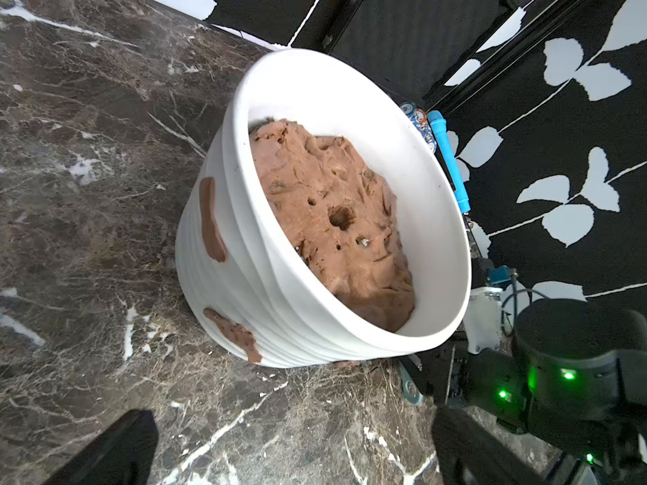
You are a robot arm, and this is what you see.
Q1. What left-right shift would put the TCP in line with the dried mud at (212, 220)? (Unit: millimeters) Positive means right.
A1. -43

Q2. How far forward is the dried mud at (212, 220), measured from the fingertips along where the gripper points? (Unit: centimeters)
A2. 8.6

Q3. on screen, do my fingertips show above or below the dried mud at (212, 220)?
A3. below

